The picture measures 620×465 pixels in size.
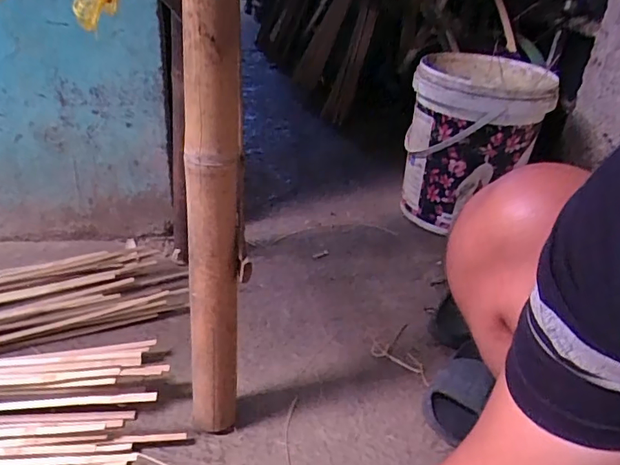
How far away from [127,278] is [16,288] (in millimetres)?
183

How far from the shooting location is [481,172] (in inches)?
44.97

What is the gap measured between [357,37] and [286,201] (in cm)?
113.8

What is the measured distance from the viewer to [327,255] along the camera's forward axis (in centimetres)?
110.9

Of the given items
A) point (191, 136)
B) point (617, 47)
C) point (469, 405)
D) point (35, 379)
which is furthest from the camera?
point (617, 47)

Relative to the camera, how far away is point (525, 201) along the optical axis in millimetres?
380

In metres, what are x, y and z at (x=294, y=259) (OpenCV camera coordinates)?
(-0.035, 0.059, 1.106)

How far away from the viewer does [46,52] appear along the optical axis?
2.811 ft

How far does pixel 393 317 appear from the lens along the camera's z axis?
97.9 centimetres

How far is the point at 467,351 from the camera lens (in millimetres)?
874

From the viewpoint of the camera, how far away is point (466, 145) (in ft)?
3.637

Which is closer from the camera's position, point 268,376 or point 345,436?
point 345,436

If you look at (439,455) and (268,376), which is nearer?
(439,455)

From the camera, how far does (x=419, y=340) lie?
2.986 feet

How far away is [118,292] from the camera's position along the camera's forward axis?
0.882m

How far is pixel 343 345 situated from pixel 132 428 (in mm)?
367

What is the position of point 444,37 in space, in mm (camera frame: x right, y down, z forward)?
(469, -678, 1753)

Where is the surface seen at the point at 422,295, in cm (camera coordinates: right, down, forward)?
(23.8, 13.4, 106.4)

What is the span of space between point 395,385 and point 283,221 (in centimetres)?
53.9

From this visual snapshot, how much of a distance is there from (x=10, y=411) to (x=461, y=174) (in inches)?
37.82

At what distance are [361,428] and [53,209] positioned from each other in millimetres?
752

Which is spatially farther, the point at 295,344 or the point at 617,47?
the point at 617,47

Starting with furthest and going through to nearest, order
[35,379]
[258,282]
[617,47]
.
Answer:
[617,47]
[258,282]
[35,379]
